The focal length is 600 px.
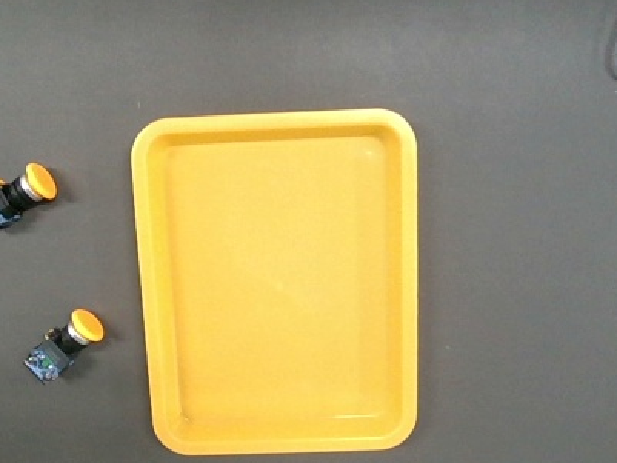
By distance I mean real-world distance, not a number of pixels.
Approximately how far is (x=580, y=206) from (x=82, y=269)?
50.0 cm

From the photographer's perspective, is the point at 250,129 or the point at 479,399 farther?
the point at 479,399

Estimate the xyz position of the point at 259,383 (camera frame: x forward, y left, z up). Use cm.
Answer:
(60.8, 5.1, -15.8)

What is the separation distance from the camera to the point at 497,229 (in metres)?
0.61

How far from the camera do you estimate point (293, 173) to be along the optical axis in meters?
0.59

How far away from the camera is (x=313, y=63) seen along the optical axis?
583mm

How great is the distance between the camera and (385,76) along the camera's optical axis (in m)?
0.59

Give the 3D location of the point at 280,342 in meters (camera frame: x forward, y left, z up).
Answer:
(0.605, 0.029, -0.114)

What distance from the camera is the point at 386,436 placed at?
0.59 meters

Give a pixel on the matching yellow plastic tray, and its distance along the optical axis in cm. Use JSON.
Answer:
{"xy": [277, 282], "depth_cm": 59.8}

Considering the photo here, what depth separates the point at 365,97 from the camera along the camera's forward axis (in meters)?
0.59

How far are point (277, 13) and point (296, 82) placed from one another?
66mm

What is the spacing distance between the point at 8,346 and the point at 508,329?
0.52 meters

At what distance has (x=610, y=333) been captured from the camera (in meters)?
0.62

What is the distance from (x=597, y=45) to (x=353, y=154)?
247mm

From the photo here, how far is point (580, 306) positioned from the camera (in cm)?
62.0

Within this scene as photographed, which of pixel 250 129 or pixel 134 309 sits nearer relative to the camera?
pixel 250 129
